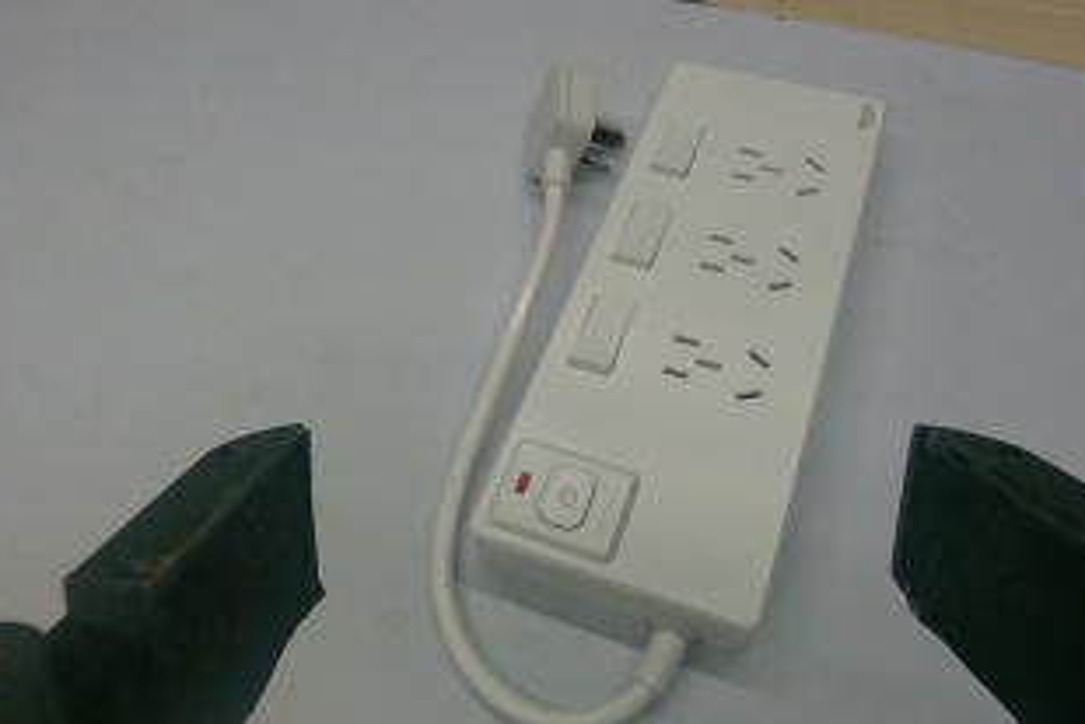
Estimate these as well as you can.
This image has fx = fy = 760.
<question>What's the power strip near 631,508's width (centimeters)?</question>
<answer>8 centimeters</answer>
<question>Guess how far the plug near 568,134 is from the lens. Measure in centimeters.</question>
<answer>29 centimeters</answer>
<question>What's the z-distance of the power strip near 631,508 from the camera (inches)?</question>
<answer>9 inches</answer>
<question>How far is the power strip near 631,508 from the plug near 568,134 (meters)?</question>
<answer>0.15 meters</answer>
